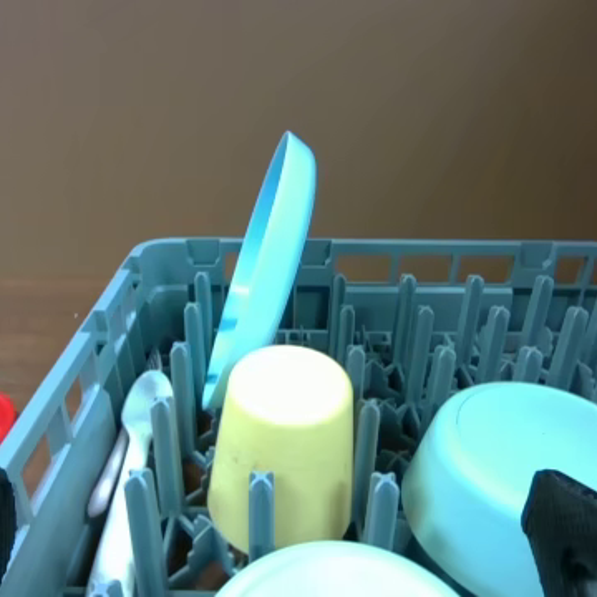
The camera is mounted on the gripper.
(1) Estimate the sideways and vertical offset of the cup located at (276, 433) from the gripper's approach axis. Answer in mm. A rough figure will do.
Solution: Go 2 mm to the right and 75 mm down.
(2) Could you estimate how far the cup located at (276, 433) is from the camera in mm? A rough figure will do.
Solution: Its depth is about 225 mm.
